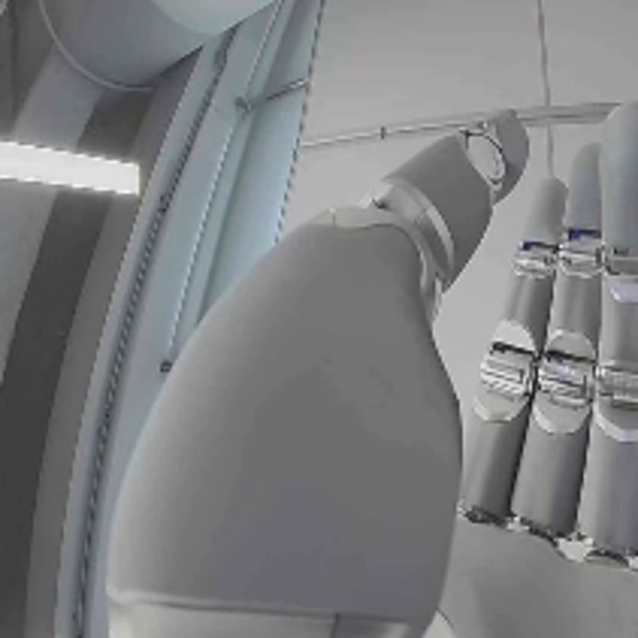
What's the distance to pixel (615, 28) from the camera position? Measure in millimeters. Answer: ~873 mm
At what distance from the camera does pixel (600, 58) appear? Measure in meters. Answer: ~0.884 m
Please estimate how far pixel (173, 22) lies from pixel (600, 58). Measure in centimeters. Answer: ~163.0 cm
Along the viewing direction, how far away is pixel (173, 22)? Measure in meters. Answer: ~1.559 m
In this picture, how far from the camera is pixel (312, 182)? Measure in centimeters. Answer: ~129.0 cm
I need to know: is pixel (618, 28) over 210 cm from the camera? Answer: No
